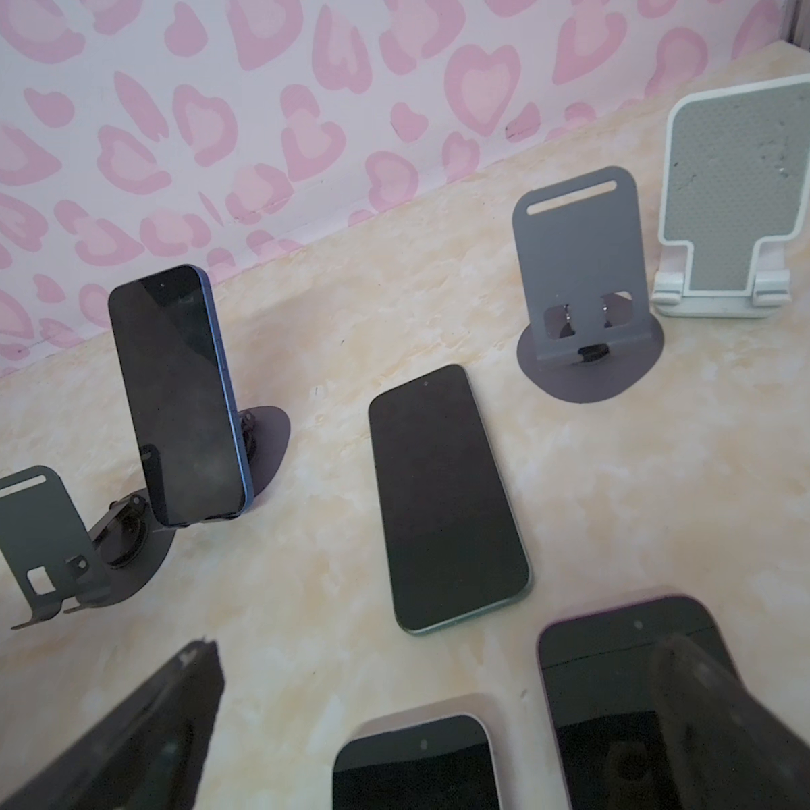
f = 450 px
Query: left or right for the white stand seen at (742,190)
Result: The side of the gripper that the white stand seen at (742,190) is on is the right.
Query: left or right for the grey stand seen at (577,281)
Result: The side of the gripper that the grey stand seen at (577,281) is on is the right.
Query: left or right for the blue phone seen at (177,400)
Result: The side of the gripper that the blue phone seen at (177,400) is on is the left.
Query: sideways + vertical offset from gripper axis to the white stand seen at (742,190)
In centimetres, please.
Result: The alignment correction needed for the white stand seen at (742,190) in the end effector's frame is 16.1 centimetres to the right and 7.6 centimetres up.
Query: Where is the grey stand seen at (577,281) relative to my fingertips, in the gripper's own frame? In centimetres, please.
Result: In the end effector's own frame, reaching the grey stand seen at (577,281) takes a move of 7.6 centimetres to the right, 3.7 centimetres up and 16.9 centimetres forward.
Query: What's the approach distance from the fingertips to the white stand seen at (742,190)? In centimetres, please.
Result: The white stand seen at (742,190) lies ahead of the gripper tips, along the gripper axis, by 19.1 centimetres.
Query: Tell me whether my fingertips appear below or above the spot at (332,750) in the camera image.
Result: The fingertips appear above the spot at (332,750) in the camera image.
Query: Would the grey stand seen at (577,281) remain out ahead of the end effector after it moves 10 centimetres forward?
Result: yes
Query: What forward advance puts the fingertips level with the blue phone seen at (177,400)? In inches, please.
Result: The approach depth from the fingertips to the blue phone seen at (177,400) is about 7.6 inches.
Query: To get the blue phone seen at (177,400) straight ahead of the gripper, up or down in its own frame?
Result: In the end effector's frame, the vertical direction toward the blue phone seen at (177,400) is down.
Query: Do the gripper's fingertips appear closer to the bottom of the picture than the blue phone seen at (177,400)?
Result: Yes.
